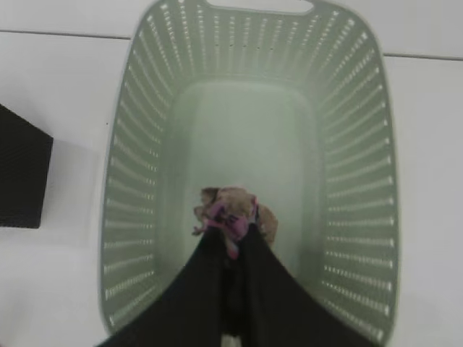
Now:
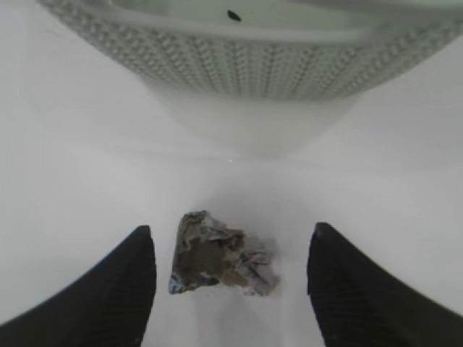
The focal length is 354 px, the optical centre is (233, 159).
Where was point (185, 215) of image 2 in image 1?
out of view
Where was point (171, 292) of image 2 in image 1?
out of view
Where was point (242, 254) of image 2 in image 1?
out of view
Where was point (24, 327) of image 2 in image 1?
on the gripper
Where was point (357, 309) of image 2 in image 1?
on the gripper
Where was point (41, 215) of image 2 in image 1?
out of view
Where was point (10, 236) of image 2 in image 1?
out of view
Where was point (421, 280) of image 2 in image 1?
out of view
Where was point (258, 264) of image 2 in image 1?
out of view
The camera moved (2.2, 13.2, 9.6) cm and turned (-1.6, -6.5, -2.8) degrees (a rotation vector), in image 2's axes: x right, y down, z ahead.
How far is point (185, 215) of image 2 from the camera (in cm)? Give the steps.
In image 1: out of view, so can't triangulate
Depth ≈ 15.5 cm
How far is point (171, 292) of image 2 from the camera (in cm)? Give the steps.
In image 1: out of view, so can't triangulate
Depth ≈ 13.5 cm
